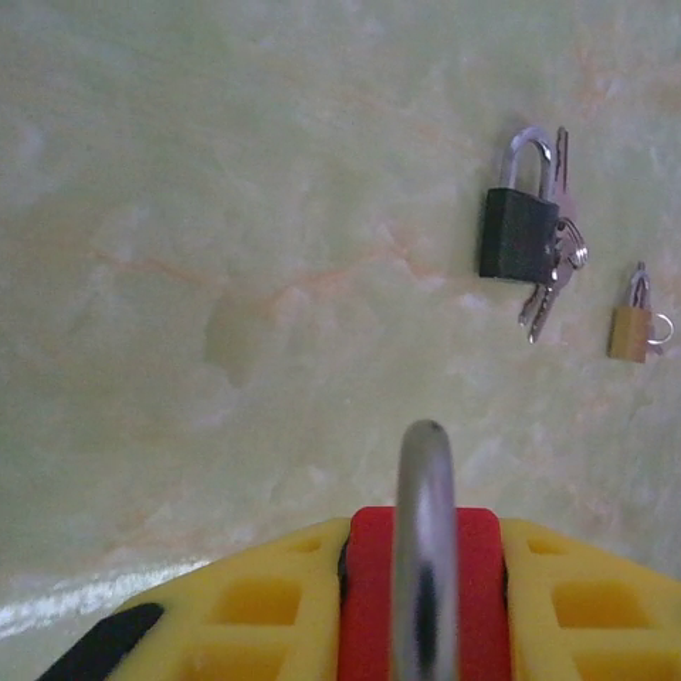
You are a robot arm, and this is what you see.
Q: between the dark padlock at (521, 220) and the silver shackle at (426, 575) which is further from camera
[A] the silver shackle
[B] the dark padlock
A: B
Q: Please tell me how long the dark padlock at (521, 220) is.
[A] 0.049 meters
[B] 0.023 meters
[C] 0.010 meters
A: A
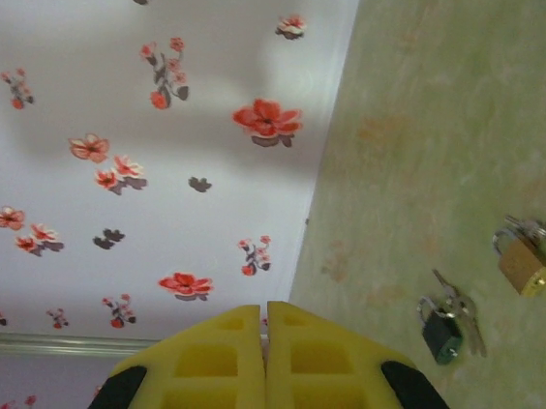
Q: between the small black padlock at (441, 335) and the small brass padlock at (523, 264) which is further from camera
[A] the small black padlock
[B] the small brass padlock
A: A
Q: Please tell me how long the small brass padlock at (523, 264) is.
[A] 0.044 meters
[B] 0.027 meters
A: A
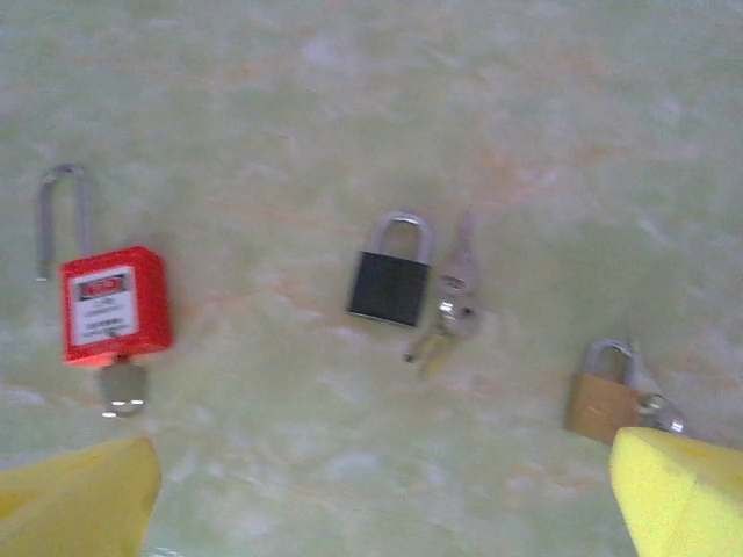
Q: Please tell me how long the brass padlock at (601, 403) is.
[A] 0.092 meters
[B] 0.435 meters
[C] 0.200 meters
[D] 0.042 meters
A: D
